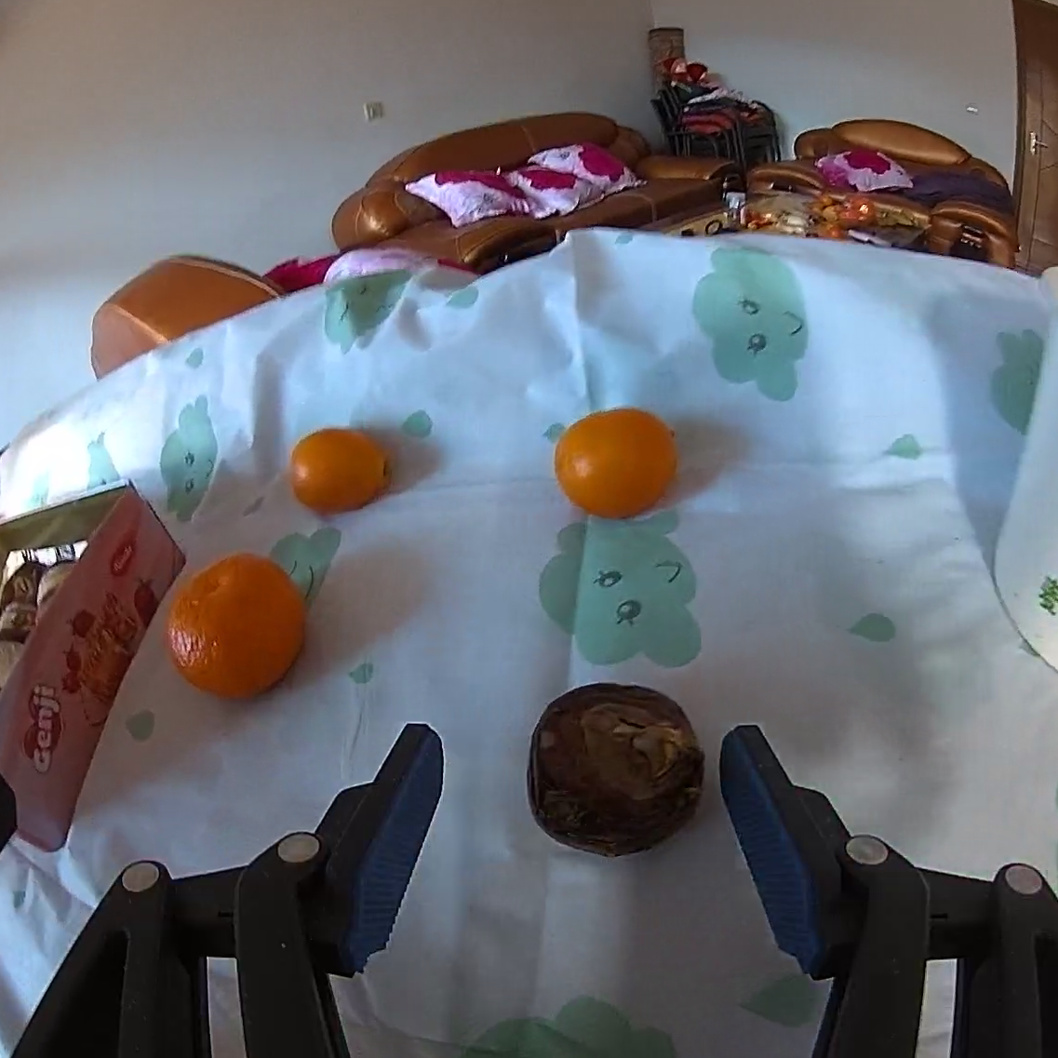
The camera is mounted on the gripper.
Q1. Which way would a fan aimed from the large orange at 237,616 at the brown wrinkled fruit at 615,755 push the air, left or right as seen by the camera?
A1. right

Q2. If you flipped this picture across its vertical axis, on which side of the brown wrinkled fruit at 615,755 would the large orange at 237,616 be: left or right?
A2. right

